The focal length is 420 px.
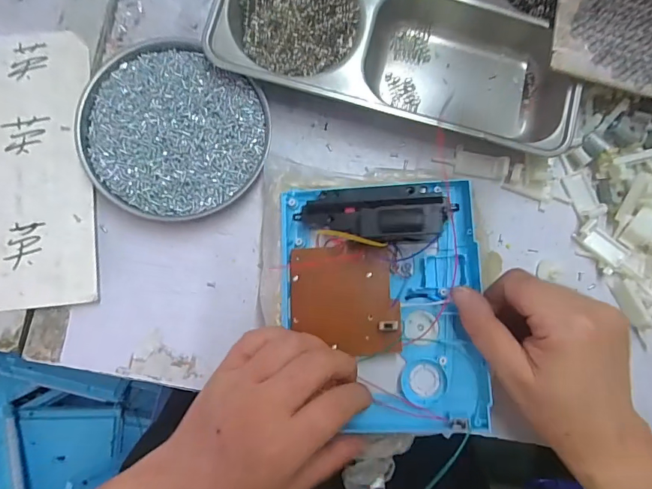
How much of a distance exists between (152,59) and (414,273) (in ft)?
0.834

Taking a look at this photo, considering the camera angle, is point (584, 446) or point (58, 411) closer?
point (584, 446)

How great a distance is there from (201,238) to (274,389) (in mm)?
153

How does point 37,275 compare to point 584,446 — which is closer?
point 584,446

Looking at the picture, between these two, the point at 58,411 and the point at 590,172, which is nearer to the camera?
the point at 590,172

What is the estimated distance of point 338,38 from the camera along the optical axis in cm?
33.1

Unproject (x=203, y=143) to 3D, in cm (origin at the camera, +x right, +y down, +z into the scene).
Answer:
(-9.3, -7.7, 33.2)

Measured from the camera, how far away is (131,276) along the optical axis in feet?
1.103

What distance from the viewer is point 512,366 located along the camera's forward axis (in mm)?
238

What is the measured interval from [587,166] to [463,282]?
171mm

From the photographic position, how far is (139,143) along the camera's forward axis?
12.93 inches

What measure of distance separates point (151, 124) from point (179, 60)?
0.177 feet

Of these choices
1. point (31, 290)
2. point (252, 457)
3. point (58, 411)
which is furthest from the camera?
point (58, 411)

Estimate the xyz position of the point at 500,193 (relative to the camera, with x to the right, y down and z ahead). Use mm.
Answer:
(146, -42, 347)

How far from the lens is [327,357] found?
0.253m

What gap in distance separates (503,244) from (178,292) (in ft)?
0.859

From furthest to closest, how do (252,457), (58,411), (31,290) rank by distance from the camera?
(58,411) → (31,290) → (252,457)

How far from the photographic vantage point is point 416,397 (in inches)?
10.91

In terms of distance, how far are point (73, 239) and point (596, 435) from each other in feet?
1.196

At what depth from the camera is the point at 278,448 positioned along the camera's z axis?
0.736ft

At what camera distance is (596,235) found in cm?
33.7

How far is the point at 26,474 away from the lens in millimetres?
603

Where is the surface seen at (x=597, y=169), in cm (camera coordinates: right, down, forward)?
(22.7, -6.2, 34.1)
